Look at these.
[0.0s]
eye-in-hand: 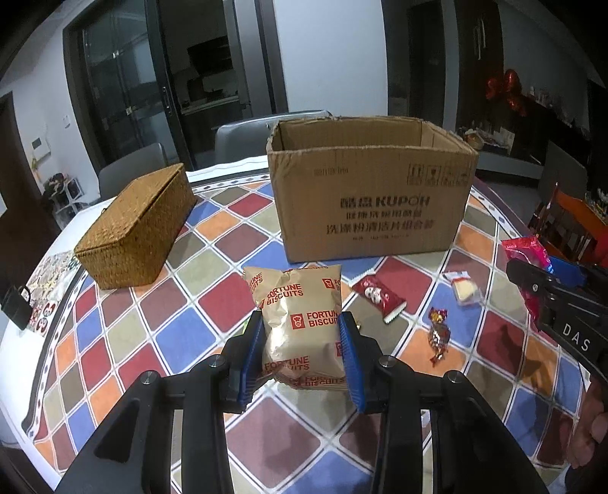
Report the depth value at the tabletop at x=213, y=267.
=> 12.6 inches
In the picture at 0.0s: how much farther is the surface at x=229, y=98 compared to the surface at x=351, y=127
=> 88.4 inches
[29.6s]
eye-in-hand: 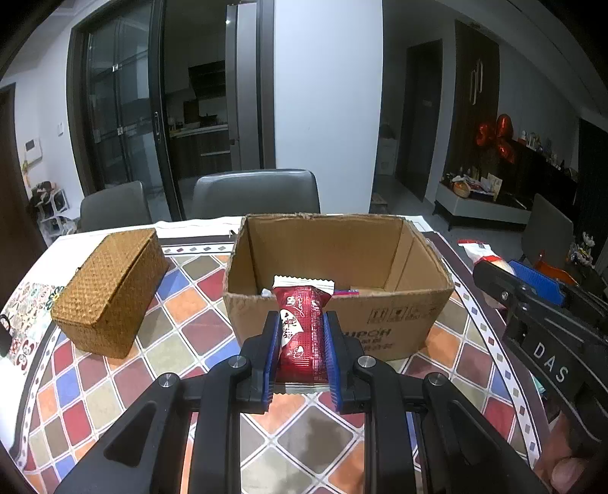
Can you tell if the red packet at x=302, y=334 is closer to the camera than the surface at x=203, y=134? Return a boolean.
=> True
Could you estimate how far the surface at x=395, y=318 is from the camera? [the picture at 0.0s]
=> 9.2 inches
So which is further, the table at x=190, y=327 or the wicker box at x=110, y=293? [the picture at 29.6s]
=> The table
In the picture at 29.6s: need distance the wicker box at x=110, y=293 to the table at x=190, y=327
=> 5.7 inches
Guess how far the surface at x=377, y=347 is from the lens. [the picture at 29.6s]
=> 10.1 inches
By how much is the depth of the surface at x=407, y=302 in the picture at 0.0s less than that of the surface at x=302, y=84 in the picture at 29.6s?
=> 28.9 inches
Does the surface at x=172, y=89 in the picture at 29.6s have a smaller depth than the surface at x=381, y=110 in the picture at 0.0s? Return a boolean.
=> False
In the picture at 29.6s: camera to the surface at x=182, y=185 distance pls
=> 112.3 inches
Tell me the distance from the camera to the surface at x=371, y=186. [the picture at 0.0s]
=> 8.6 inches
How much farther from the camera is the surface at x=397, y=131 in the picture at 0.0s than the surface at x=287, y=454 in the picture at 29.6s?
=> 4.1 inches
